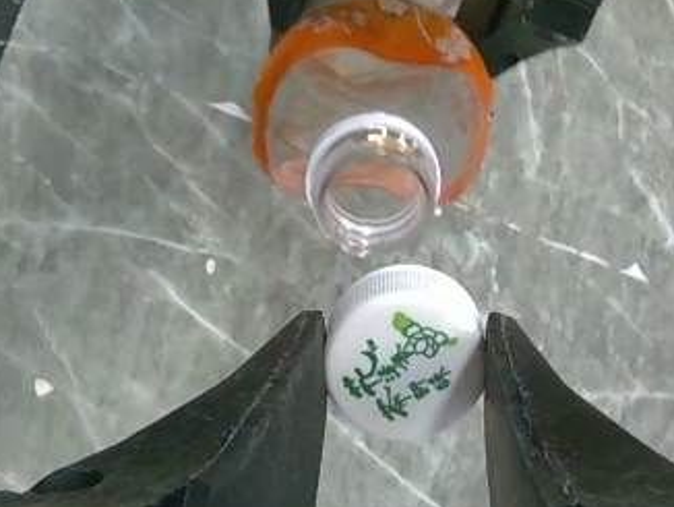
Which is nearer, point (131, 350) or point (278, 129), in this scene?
point (278, 129)

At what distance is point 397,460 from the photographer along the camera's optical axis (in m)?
0.518

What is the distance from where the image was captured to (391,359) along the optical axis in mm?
143

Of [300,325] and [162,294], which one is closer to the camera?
[300,325]

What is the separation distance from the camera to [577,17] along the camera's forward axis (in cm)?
23.3

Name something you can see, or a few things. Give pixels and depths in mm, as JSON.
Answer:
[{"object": "whitish cap", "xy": [404, 348], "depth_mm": 142}]

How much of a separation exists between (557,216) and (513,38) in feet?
1.008

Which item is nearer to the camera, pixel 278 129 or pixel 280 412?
pixel 280 412

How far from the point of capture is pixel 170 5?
44.6 cm

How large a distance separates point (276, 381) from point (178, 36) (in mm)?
373

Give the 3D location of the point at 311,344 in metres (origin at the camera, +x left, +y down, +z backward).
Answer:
(0.004, 0.014, -0.132)

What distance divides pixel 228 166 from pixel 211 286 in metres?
0.068

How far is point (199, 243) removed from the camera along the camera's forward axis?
0.465 metres

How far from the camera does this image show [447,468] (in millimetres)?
530

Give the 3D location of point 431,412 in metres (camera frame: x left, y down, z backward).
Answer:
(-0.017, 0.029, -0.146)

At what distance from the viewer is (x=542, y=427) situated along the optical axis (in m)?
0.089

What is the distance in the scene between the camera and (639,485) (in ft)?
0.232

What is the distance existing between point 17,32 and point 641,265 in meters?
0.418
